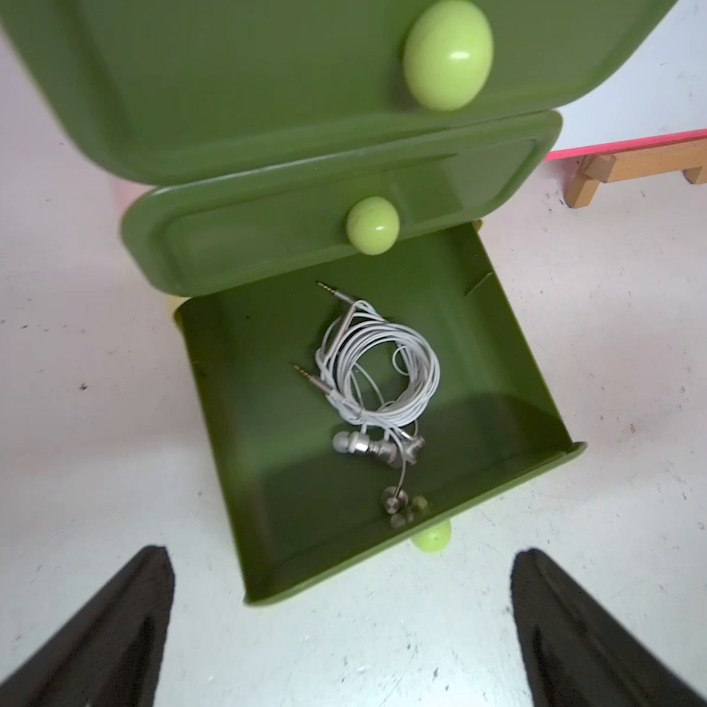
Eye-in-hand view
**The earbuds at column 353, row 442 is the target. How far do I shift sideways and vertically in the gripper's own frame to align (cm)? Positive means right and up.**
(0.1, -7.6)

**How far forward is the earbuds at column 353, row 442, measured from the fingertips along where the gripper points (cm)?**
13.6

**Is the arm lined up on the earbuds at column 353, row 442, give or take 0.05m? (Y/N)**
N

